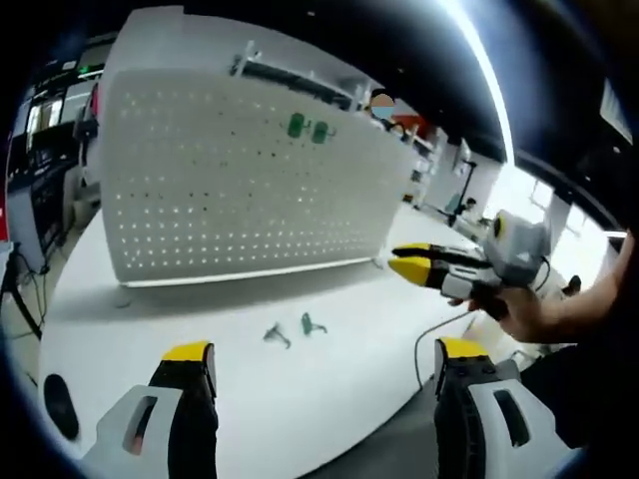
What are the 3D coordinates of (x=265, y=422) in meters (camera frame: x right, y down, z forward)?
(-0.073, 0.224, 0.188)

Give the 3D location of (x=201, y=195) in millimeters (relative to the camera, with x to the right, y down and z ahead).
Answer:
(-195, -78, 293)

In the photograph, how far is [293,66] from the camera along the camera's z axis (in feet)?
7.058

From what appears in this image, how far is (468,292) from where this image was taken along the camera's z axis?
184 millimetres

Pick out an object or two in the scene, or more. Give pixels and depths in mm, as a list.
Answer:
- white tabletop (300,389): 248 mm

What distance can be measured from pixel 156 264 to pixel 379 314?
471 mm

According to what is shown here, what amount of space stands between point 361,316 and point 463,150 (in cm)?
207.0

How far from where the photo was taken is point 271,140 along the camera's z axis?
0.311 m

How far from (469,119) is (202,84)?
471.2cm

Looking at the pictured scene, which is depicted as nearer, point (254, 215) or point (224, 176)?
point (224, 176)

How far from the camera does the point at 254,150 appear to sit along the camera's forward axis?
30.5 cm

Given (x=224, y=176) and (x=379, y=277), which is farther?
(x=379, y=277)

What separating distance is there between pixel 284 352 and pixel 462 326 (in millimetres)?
485

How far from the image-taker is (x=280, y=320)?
35.7cm

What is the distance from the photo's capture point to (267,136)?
304mm

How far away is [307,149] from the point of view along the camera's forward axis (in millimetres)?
357

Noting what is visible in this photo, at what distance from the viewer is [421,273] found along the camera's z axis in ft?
0.695

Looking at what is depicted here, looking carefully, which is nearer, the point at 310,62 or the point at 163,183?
the point at 163,183
